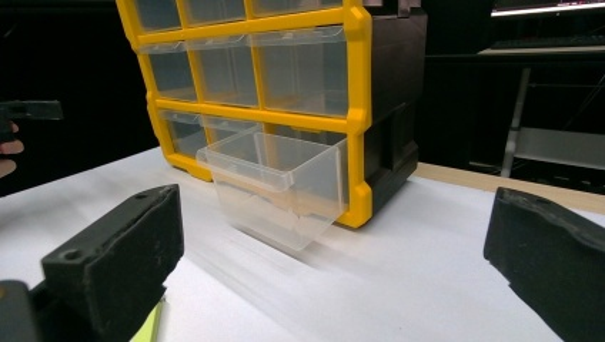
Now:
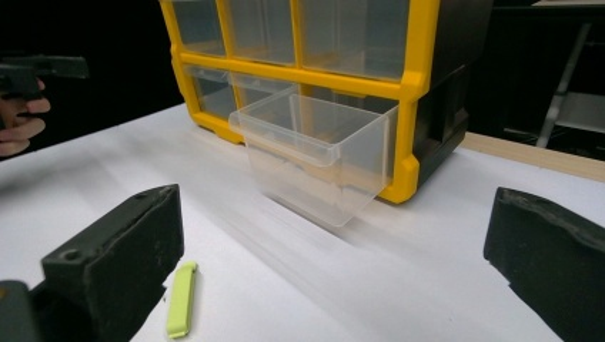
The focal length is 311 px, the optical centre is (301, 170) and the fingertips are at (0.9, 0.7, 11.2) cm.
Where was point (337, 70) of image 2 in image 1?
[295, 110]
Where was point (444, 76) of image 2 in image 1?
[386, 112]
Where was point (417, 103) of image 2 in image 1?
[363, 135]
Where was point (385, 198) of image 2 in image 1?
[344, 223]
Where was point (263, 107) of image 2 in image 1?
[229, 144]
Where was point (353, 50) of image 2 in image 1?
[312, 93]
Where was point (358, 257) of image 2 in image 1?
[319, 278]
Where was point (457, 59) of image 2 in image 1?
[397, 98]
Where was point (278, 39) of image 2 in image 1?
[246, 85]
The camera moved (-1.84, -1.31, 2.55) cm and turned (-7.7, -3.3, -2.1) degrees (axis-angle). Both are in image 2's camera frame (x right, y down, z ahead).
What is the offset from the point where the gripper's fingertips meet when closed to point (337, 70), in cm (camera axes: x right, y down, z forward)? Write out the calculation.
Match in image 1: (295, 110)
Lens distortion: small
With the camera's turn undone = (295, 110) rotated by (7.7, 3.3, 2.1) degrees = (316, 65)
Shift in x = 316 - 337 = -21 px
Pixels from centre = 316 - 301 = 15 px
Depth = (focal length × move right - pixels from centre × move ahead) / shift = (311 × (-1.84) - 15 × 2.55) / (-21) = (-572.24 - 38.25) / (-21) = -610.49 / (-21) = 29.1 cm
Right of the camera = (x - centre x) × depth / focal length = (337 - 301) × 29.1 / 311 = 3.4 cm
Down from the camera = (y - centre y) × depth / focal length = (70 - 170) × 29.1 / 311 = -9.4 cm
Offset = (right, down, depth) - fingertips = (3.4, -9.4, 29.1) - (0.9, 0.7, 11.2) = (2.5, -10.1, 17.9) cm
Between the fingers? no
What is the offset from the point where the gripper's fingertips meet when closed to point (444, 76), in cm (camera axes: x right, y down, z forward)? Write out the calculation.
Match in image 1: (386, 112)
Lens distortion: small
With the camera's turn undone = (386, 112) rotated by (7.7, 3.3, 2.1) degrees = (412, 70)
Shift in x = 412 - 444 = -32 px
Pixels from centre = 412 - 301 = 111 px
Depth = (focal length × move right - pixels from centre × move ahead) / shift = (311 × (-1.84) - 111 × 2.55) / (-32) = (-572.24 - 283.05) / (-32) = -855.29 / (-32) = 26.7 cm
Right of the camera = (x - centre x) × depth / focal length = (444 - 301) × 26.7 / 311 = 12.3 cm
Down from the camera = (y - centre y) × depth / focal length = (76 - 170) × 26.7 / 311 = -8.1 cm
Offset = (right, down, depth) - fingertips = (12.3, -8.1, 26.7) - (0.9, 0.7, 11.2) = (11.4, -8.8, 15.5) cm
Between the fingers? no
